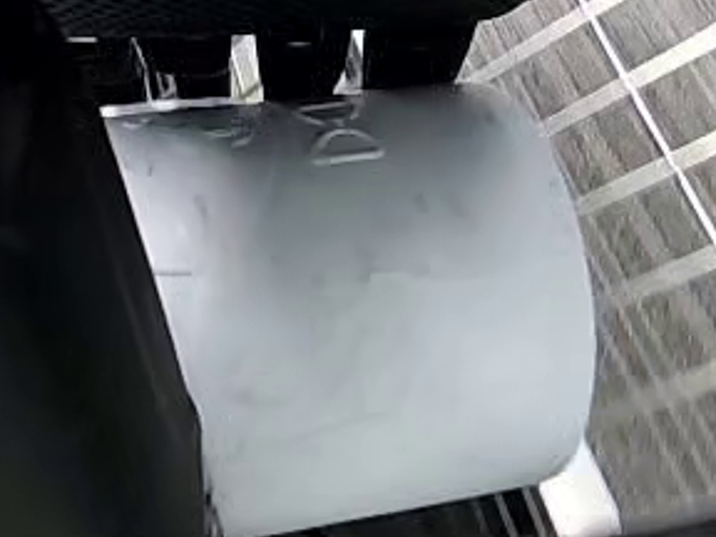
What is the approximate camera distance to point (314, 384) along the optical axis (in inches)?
3.40

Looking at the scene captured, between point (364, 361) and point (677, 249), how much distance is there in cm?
53.0

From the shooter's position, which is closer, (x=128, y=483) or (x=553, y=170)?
(x=128, y=483)

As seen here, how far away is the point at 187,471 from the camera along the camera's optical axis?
0.069 meters

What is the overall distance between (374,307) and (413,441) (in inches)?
0.66

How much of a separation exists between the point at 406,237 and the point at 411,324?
1.1 centimetres

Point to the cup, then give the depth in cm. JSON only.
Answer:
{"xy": [369, 307], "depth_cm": 8.9}

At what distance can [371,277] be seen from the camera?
90 millimetres

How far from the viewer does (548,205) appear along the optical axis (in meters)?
0.099

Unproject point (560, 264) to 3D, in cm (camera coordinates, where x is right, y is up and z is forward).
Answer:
(2.4, 0.1, 9.7)

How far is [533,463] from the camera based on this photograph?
9.9cm

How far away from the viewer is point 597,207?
0.602 m

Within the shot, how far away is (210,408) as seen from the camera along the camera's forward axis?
0.082 metres

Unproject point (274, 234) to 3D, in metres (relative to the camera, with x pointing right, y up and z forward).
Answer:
(-0.010, 0.004, 0.088)

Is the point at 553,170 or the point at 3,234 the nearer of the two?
the point at 3,234

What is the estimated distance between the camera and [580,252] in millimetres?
98

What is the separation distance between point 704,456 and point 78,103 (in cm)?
55.4
